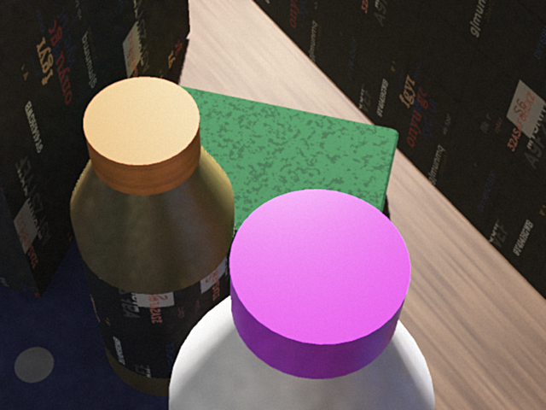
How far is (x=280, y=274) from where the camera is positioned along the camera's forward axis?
0.490 ft

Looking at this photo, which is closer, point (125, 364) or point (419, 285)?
point (125, 364)

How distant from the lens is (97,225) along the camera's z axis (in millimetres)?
251

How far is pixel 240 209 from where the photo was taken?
0.328 meters

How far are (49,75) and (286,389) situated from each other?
0.172m

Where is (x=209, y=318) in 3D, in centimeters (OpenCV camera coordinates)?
(-1.3, 2.4, 19.0)

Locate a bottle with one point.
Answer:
[150, 226]

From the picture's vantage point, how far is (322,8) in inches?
29.88

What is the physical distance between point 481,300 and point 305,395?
0.674 ft

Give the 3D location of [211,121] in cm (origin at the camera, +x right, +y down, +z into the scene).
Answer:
(-2.4, -3.2, 35.1)

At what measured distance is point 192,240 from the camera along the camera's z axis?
253mm

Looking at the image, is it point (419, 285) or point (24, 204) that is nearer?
point (24, 204)

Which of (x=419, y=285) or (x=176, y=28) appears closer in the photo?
(x=419, y=285)

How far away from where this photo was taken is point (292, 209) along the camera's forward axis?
0.515 feet

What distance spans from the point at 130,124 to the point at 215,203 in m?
0.036

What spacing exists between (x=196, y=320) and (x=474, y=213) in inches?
18.18

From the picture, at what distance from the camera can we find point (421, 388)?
185mm

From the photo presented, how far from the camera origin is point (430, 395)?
0.191m
